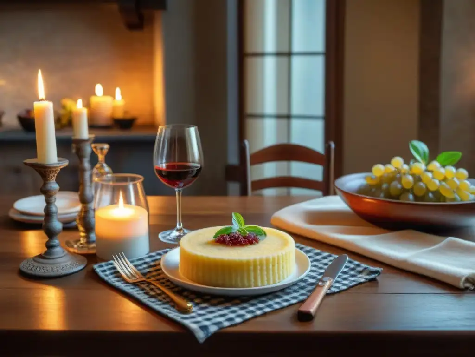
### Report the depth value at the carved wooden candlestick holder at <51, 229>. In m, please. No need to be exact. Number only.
1.4

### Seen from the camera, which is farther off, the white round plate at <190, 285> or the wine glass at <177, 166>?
wine glass

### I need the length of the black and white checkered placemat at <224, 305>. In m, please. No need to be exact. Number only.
0.4

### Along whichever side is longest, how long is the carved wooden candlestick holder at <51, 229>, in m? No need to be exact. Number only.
0.2

